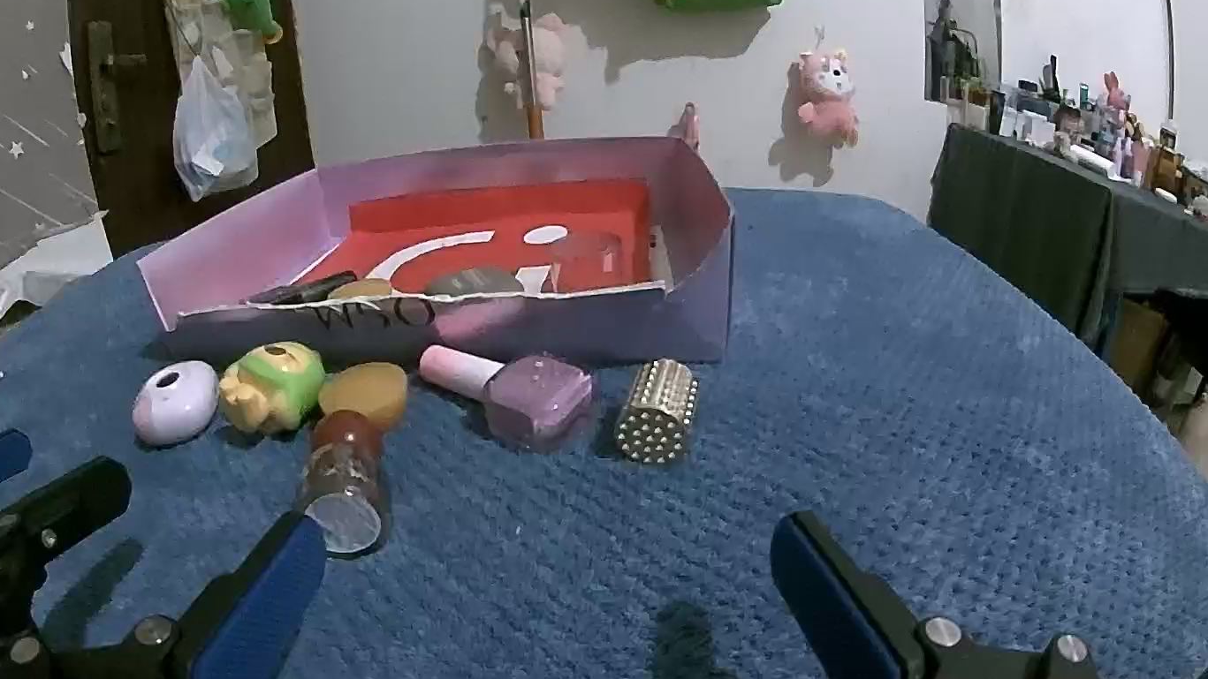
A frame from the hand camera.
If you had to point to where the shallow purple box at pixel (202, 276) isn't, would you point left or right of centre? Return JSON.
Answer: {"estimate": "right"}
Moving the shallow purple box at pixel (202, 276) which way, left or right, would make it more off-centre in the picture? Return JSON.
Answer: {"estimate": "left"}
